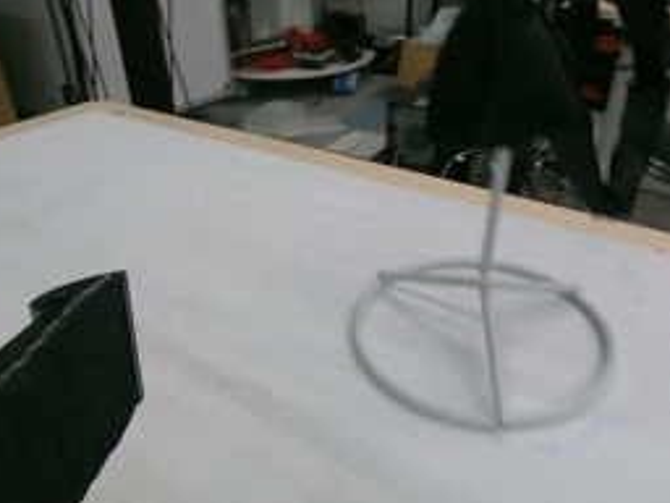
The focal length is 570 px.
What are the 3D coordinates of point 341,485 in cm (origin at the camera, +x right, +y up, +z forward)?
(0.3, -9.5, 22.7)

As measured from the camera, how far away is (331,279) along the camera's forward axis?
1.169 feet

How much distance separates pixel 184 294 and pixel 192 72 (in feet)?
8.161

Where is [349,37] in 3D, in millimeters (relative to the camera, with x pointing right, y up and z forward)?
(84, 1219, 3290)

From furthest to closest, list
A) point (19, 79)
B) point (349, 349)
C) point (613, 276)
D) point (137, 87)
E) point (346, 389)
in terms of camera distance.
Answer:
point (19, 79)
point (137, 87)
point (613, 276)
point (349, 349)
point (346, 389)

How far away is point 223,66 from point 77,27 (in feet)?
3.994

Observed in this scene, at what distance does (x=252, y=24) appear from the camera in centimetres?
320.9

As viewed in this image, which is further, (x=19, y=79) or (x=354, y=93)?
(x=354, y=93)

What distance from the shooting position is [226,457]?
0.240 m

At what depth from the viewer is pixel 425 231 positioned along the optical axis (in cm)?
40.3

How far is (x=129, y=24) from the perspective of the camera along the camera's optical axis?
1341 millimetres

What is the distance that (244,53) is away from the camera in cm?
296.7

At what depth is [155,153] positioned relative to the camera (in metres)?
0.548

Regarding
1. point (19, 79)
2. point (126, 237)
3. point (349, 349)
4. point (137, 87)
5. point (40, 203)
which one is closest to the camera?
point (349, 349)

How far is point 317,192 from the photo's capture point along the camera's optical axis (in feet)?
1.518

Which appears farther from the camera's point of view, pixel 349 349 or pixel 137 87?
pixel 137 87

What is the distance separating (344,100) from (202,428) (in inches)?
109.11

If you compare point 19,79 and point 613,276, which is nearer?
point 613,276

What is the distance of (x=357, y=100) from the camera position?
9.479 feet

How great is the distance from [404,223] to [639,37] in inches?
8.44

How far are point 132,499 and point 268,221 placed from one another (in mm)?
233

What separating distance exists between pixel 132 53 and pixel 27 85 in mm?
1139

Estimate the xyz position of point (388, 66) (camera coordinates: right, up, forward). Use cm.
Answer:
(31.1, 106.2, 330.8)
